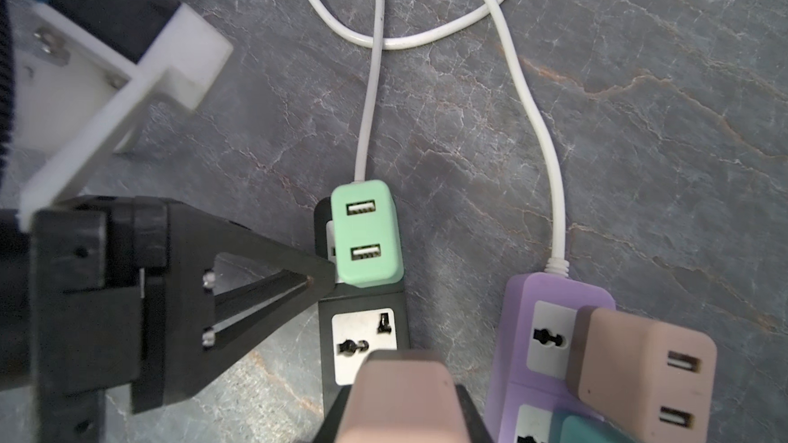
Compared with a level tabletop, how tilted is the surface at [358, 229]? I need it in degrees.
1°
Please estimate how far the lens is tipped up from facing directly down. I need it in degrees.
14°
